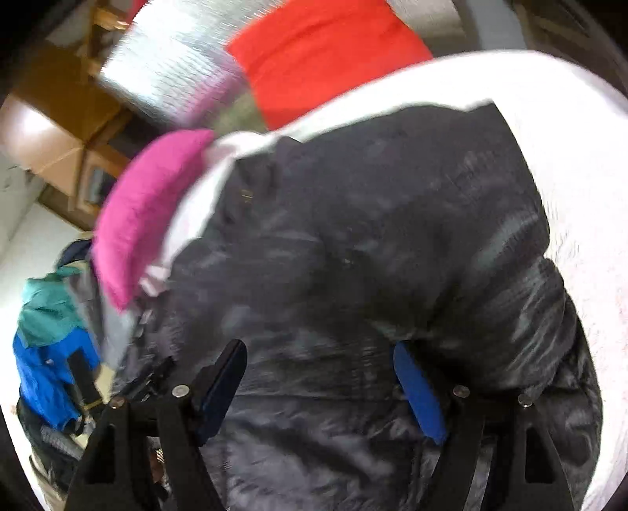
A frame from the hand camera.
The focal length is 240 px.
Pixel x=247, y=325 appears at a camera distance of 19.3 cm.
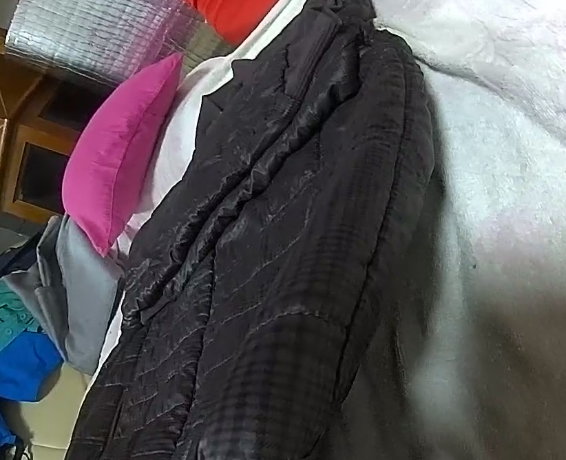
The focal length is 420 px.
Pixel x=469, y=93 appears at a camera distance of 22.4 cm.
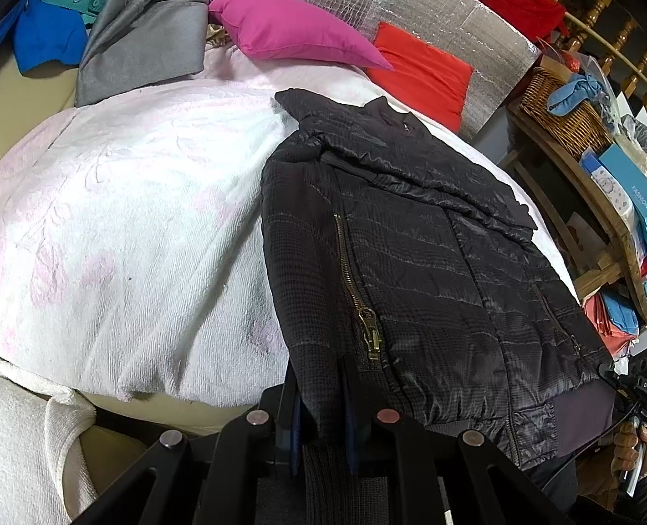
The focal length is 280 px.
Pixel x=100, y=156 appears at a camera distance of 24.1 cm.
